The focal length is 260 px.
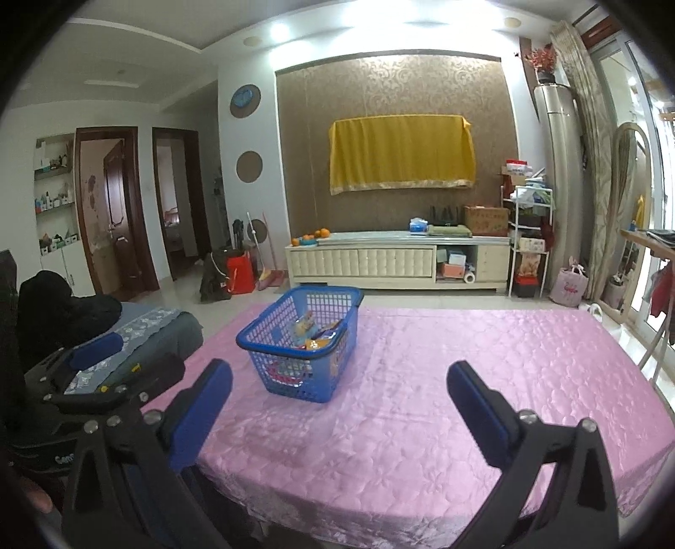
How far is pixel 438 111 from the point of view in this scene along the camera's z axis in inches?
59.37

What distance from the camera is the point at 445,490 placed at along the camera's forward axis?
0.738 ft

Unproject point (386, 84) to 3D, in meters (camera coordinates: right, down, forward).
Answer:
(0.358, -1.541, 1.513)

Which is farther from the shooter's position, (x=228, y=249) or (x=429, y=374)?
(x=228, y=249)

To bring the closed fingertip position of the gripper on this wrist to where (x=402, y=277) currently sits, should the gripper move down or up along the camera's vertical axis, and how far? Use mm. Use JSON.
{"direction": "up", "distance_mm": 100}

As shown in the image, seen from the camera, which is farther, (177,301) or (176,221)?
(176,221)

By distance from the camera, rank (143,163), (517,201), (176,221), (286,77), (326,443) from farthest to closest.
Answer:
(176,221), (143,163), (286,77), (517,201), (326,443)

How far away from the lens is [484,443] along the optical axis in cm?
6.9

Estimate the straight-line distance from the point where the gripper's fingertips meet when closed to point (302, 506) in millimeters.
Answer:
268

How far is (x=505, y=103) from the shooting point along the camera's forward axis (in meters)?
1.316

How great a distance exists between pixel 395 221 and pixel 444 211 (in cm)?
38.9

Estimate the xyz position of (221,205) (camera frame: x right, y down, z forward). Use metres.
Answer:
(-1.497, -1.035, 2.939)

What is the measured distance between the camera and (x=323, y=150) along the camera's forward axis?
1.831 metres

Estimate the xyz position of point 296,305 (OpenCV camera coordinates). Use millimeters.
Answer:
(-95, 43, 570)

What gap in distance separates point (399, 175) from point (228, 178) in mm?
1487

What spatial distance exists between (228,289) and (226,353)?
5.059 ft

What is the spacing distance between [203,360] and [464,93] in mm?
2239

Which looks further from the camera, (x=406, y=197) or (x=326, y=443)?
(x=406, y=197)

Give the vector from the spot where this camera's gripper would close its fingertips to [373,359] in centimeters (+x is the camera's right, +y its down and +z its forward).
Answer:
(6.8, 11.0, 37.5)

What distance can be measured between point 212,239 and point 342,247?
7.288 ft

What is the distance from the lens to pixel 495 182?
1.602 meters

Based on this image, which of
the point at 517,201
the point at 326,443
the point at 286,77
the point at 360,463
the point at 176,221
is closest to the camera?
the point at 360,463

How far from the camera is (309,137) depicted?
181.7 cm

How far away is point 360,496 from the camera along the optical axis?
238 millimetres

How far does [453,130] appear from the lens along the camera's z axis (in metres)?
1.489

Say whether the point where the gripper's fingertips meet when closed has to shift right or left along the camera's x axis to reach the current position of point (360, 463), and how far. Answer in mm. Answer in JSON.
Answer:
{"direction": "right", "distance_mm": 27}

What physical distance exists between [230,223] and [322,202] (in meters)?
0.890
